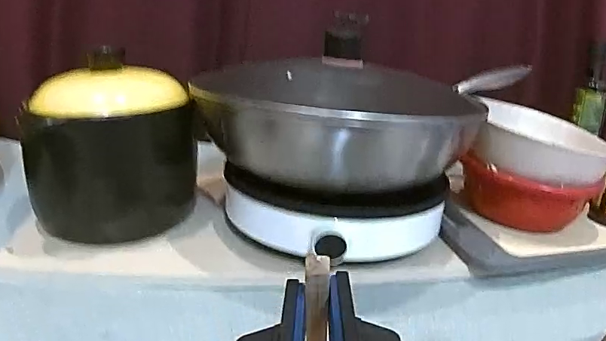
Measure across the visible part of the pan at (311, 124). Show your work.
True size ≈ 26.9 cm
Opposite edges: (204, 119), (478, 131)
Size in the image = √((478 − 204)² + (131 − 119)²) = 274 px
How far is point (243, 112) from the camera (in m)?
0.404
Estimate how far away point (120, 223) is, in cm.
45.8
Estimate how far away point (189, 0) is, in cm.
76.9
